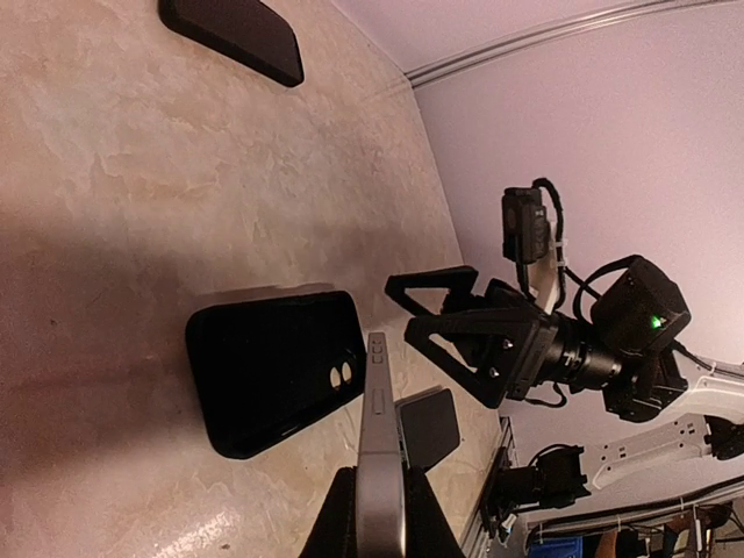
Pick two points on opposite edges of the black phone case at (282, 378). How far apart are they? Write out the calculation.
Actual size: about 7.8 cm
Opposite edges: (264, 298), (295, 432)
Size in the image = sqrt((295 - 264)^2 + (432 - 298)^2) = 138 px
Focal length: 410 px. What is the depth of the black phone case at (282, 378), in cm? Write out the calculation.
Depth = focal length * actual size / size in the image = 410 * 7.8 / 138 = 23.2 cm
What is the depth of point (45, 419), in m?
0.108
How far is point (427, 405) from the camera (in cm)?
39.8
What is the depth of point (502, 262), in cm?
76.9
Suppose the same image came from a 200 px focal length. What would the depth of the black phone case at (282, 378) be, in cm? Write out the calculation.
Depth = focal length * actual size / size in the image = 200 * 7.8 / 138 = 11.3 cm
